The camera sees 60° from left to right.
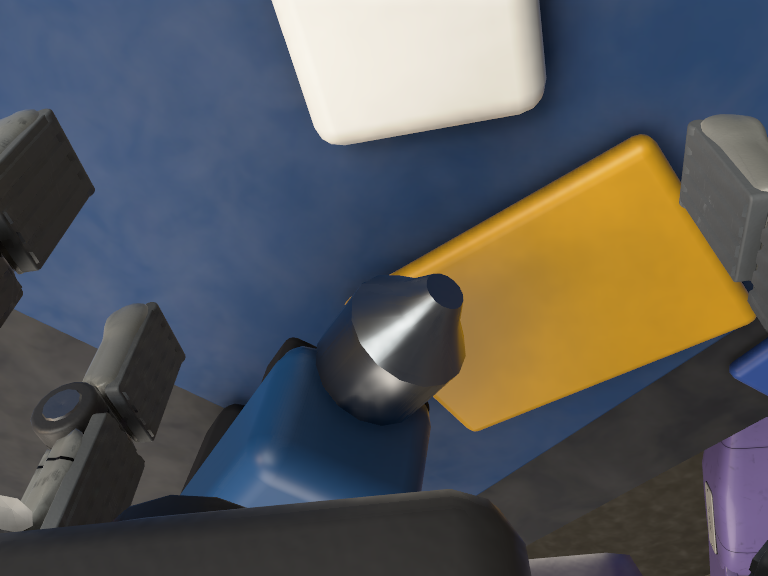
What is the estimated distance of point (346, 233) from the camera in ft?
1.138

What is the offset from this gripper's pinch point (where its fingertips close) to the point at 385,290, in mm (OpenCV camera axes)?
(-1, 19, 101)

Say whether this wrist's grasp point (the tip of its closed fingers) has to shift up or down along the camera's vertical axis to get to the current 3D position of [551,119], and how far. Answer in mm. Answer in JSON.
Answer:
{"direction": "up", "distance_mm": 56}

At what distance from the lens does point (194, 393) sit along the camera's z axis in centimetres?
44.5

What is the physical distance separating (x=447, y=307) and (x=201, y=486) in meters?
0.157

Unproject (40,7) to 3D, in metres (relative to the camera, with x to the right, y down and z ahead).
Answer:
(-0.146, -0.119, 0.284)

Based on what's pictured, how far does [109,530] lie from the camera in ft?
0.090

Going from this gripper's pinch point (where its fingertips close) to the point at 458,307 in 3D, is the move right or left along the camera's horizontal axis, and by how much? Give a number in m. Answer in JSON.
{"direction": "right", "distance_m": 0.026}

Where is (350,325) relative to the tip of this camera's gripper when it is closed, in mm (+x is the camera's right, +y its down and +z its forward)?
(-14, 33, 99)

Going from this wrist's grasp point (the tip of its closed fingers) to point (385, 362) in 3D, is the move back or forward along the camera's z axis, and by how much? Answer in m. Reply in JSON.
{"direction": "forward", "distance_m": 0.091}

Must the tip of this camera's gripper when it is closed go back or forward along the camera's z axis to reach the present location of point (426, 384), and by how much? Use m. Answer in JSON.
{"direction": "forward", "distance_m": 0.096}

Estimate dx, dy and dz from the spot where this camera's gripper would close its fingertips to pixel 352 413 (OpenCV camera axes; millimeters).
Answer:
(-14, 69, 114)

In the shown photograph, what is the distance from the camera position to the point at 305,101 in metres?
0.301

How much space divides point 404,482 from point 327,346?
0.061 m

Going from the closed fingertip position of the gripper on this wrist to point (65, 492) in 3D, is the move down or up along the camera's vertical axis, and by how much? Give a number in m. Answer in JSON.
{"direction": "down", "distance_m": 0.058}

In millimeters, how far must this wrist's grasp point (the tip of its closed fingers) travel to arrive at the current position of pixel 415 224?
187

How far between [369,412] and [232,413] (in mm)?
192

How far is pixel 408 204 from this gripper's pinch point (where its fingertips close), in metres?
0.180

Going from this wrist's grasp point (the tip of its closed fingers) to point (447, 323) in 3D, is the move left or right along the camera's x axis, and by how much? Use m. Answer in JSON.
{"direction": "right", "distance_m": 0.022}

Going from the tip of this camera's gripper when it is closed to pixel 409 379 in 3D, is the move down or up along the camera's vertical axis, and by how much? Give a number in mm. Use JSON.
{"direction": "down", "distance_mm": 52}
